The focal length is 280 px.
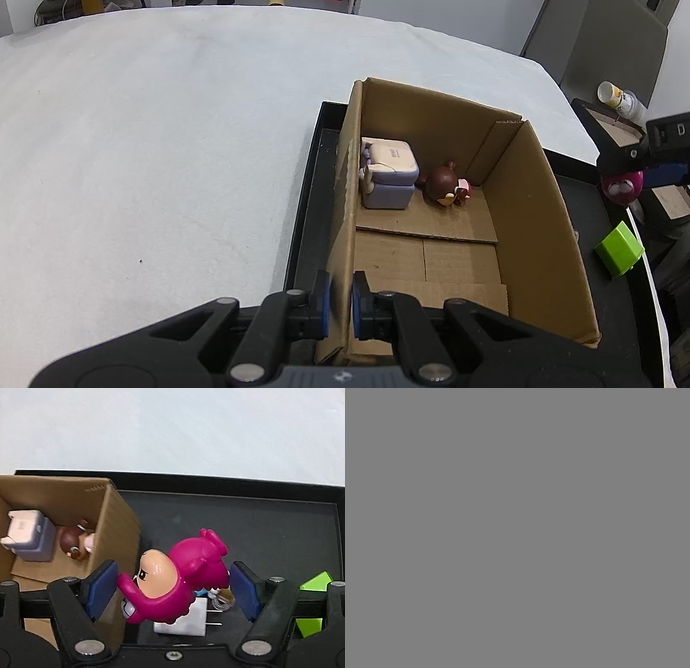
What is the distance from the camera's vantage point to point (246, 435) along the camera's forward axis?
0.348 meters

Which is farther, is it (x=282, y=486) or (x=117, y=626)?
(x=282, y=486)

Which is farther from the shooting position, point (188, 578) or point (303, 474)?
point (303, 474)

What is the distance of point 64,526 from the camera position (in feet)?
0.982

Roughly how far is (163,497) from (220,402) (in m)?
0.180

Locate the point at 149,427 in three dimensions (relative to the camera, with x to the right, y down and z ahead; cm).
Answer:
(-3.2, -13.7, 37.3)

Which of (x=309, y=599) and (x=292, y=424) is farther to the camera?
(x=292, y=424)

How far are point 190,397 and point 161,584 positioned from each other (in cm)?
34.5

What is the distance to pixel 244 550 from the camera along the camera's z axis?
11.05 inches

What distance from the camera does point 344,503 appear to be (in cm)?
26.7

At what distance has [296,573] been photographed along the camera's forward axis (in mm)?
264

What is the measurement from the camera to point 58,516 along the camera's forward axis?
11.04 inches

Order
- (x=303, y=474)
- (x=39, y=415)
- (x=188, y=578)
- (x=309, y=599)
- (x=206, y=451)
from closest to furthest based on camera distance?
(x=309, y=599), (x=188, y=578), (x=303, y=474), (x=206, y=451), (x=39, y=415)

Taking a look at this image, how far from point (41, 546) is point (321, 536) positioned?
0.294m

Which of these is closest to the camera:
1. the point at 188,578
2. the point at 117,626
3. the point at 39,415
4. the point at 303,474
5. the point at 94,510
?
the point at 188,578

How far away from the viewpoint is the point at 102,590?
11.1 centimetres

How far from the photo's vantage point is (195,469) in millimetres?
334

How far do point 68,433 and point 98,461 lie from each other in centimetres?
8.4

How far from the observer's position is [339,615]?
0.218ft

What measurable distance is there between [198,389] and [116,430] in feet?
0.467

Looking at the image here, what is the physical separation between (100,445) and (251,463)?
0.205 meters

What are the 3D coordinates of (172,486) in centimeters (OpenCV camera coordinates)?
(0.0, -4.4, 30.6)

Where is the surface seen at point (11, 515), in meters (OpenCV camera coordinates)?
(-0.172, -0.010, 0.269)
